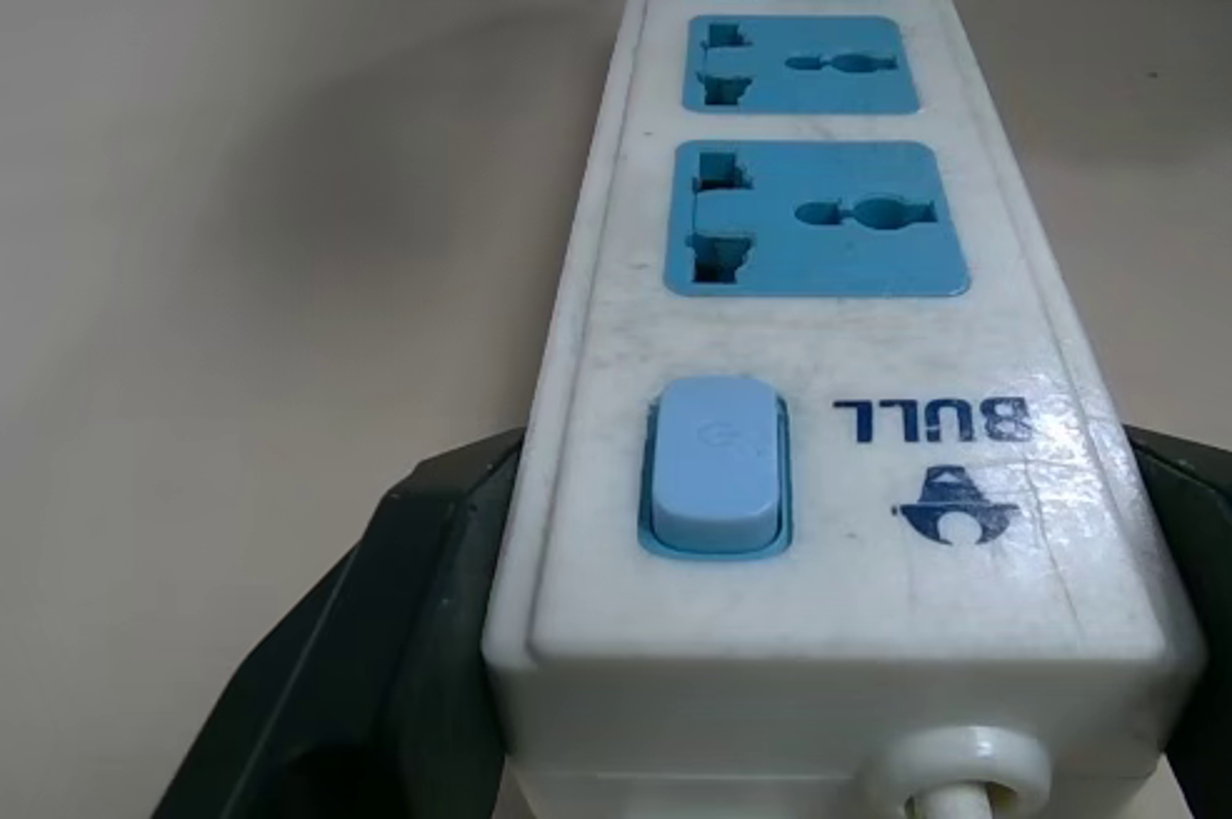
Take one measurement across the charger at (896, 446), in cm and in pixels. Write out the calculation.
Actual size ≈ 5.4 cm
Edge pixels: (543, 374), (1143, 498)
Apparent size = √((1143 - 543)² + (498 - 374)²) = 613 px
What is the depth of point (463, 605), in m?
0.072
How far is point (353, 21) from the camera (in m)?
0.213
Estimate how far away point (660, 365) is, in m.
0.094
